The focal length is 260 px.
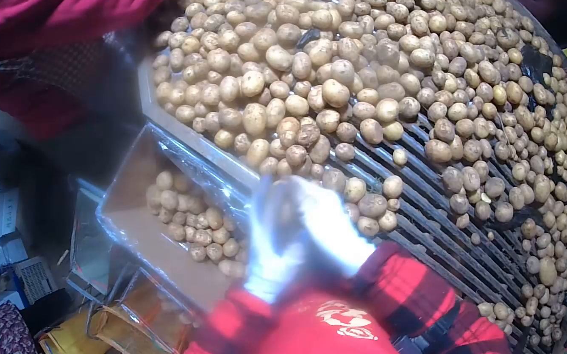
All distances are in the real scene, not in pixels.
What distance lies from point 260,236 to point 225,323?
0.446 ft

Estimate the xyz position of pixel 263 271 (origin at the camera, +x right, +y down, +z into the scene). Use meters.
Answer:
(-0.028, 0.129, 0.340)

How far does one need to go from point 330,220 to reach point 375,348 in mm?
165

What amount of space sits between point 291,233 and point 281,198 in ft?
0.15

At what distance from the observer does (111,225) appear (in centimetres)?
49.9

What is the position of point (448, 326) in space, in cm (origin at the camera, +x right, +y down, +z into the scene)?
(22.2, 19.4, 25.5)

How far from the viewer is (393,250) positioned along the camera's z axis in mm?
309

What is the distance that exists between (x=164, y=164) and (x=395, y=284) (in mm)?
646

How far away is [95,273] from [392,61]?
1.05m

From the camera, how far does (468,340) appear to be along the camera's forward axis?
0.695ft

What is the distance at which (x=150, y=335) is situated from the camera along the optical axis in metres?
0.60

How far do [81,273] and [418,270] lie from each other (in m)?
0.93

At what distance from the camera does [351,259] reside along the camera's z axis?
301mm

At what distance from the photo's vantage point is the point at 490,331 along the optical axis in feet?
0.67

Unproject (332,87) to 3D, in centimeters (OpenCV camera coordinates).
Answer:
(8.4, -15.9, 43.5)

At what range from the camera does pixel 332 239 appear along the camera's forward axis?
31.0 cm

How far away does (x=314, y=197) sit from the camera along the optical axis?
337mm

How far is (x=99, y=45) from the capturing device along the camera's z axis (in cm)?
45.4
